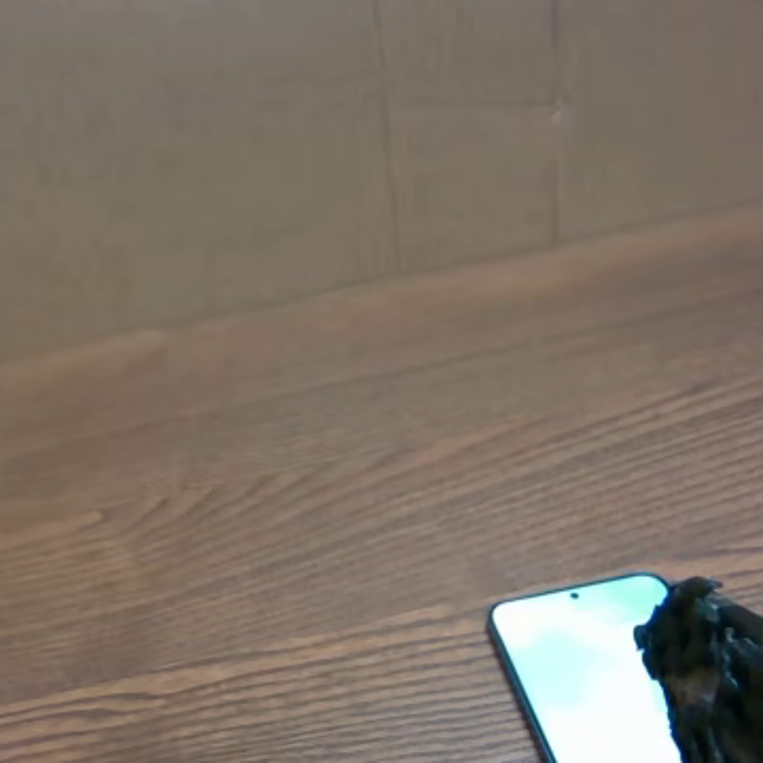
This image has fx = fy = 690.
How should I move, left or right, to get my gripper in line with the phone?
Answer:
right
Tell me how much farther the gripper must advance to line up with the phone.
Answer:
Roughly 10.7 centimetres.
